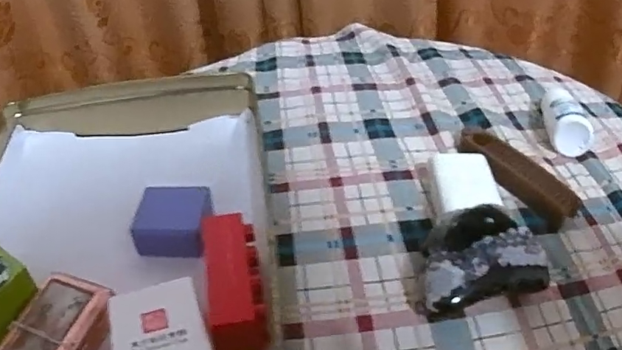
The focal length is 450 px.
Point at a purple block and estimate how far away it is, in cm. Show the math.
Pixel: (168, 217)
Edges: (171, 256), (172, 186)
Span in the image = √((172 − 171)² + (256 − 186)²) = 70 px
True span ≈ 4.0 cm
Distance from the camera = focal length × true span / span in the image = 450 × 4.0 / 70 = 25.7 cm
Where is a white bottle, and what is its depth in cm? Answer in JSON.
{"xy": [569, 127], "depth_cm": 25.4}
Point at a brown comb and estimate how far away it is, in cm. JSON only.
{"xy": [516, 170], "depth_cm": 25.1}
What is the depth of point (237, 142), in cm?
30.5
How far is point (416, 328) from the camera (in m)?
0.20
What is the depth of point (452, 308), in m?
0.19
